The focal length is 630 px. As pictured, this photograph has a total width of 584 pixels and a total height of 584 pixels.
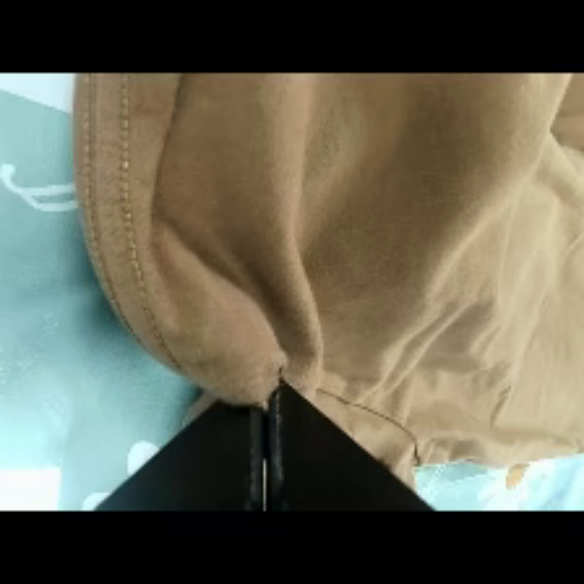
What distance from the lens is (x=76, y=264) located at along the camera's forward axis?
6.32 inches

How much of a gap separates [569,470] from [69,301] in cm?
51.0

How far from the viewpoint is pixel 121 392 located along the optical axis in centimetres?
18.4

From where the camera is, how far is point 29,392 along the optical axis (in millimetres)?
165

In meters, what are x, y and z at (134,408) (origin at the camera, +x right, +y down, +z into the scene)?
(-0.042, 0.032, 0.189)

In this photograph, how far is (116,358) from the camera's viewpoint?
7.04 inches

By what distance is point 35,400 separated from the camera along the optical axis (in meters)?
0.17

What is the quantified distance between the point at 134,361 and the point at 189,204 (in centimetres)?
5.6

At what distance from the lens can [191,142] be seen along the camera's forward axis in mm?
148

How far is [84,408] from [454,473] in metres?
0.26

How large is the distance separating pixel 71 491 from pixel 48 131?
4.08 inches

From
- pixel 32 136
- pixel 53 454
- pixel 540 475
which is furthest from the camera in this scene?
pixel 540 475

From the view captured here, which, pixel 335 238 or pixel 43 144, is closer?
pixel 43 144

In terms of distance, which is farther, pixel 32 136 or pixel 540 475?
pixel 540 475

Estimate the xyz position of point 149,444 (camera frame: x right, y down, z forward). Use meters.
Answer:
(-0.039, 0.045, 0.199)

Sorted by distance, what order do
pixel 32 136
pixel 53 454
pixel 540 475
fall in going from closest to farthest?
pixel 32 136
pixel 53 454
pixel 540 475

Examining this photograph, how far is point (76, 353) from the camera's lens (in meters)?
0.17

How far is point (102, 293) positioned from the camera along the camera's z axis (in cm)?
16.9

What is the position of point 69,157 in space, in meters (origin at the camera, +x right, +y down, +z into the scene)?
(-0.049, -0.035, 0.150)

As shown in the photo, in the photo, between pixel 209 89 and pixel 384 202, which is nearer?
pixel 209 89

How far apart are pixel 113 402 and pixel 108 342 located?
0.065ft

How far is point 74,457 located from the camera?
0.594 ft
